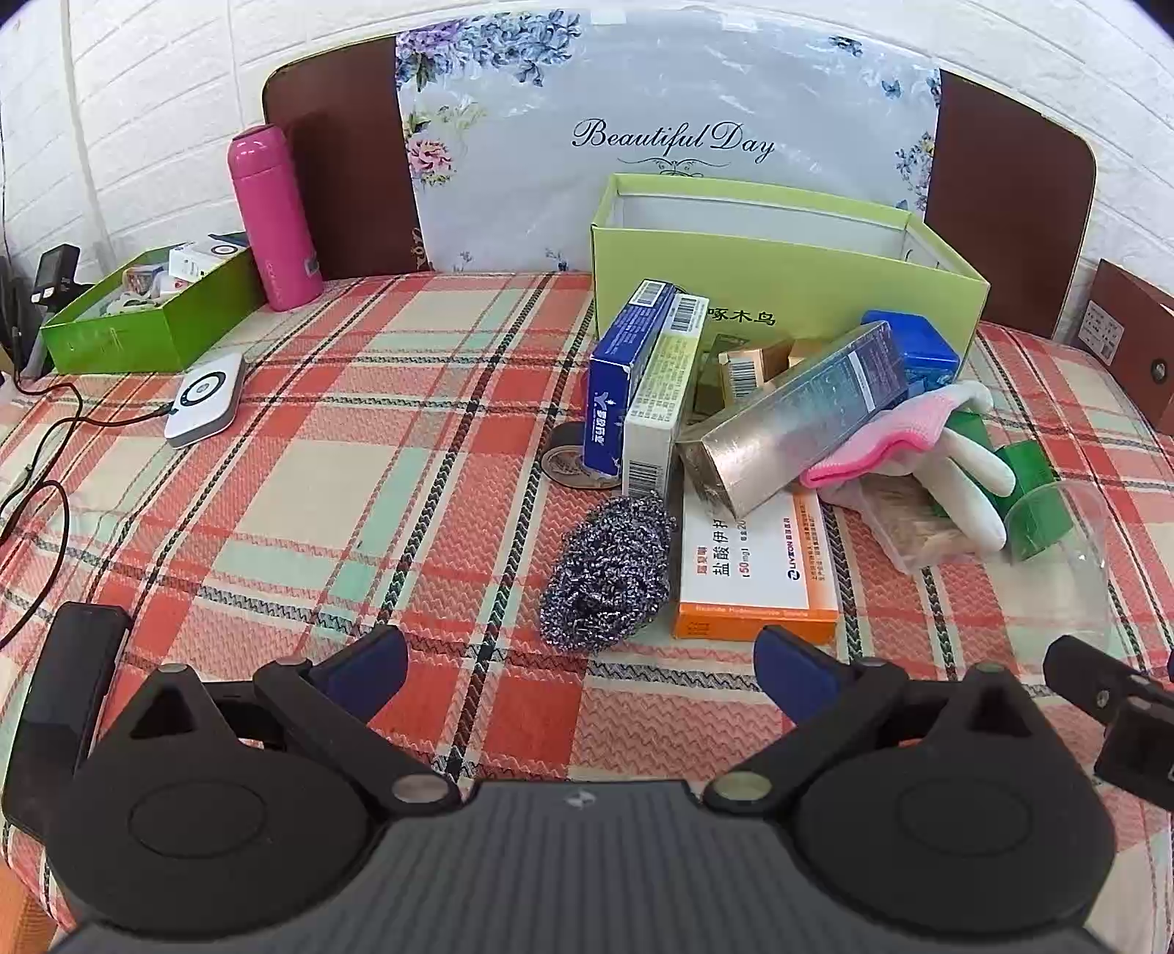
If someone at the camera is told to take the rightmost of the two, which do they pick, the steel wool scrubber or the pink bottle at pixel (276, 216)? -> The steel wool scrubber
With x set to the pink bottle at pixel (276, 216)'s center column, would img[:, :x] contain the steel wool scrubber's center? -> No
